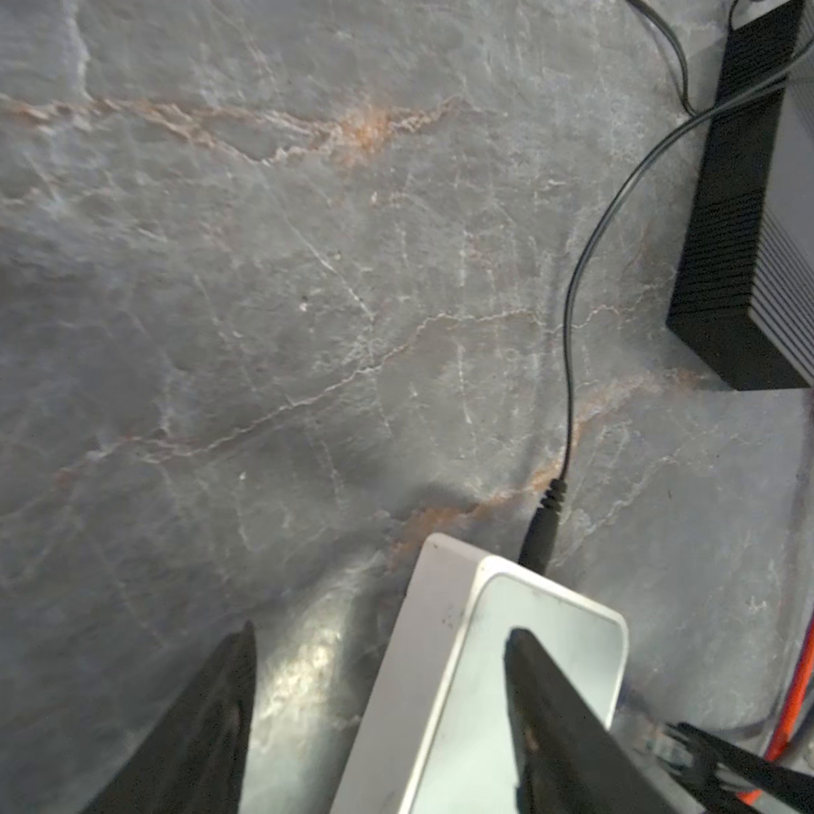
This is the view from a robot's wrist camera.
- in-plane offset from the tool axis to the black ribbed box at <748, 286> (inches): right: 6 / up: 2
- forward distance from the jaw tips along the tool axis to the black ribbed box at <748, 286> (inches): 4
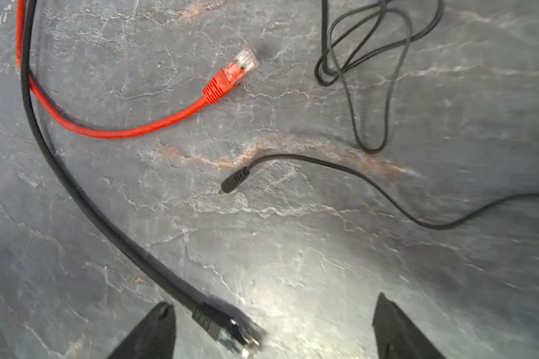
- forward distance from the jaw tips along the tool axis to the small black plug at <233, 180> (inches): 4
